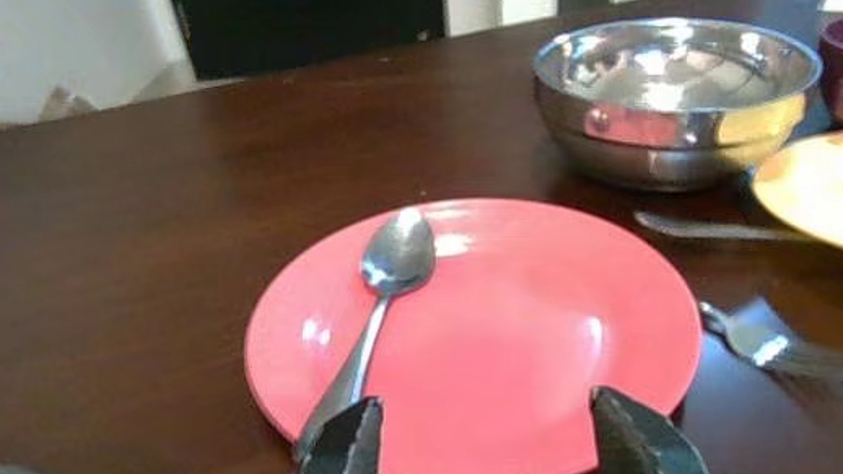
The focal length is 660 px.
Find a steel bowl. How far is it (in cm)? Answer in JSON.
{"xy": [725, 93], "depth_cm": 42.9}
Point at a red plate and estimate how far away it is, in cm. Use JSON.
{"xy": [544, 305], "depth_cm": 33.4}
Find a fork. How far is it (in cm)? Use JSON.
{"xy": [775, 352], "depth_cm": 29.9}
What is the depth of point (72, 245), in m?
0.438
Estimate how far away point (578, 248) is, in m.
0.361
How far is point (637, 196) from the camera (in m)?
0.417
